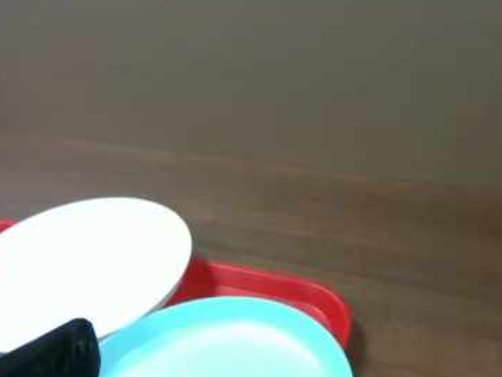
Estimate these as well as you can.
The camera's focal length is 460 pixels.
Current distance from fingertips to the white plate at [69, 268]?
(A) 192 mm
(B) 384 mm
(C) 96 mm
(B)
Current distance from fingertips to the aqua plate at [223, 366]?
(A) 241 mm
(B) 396 mm
(A)
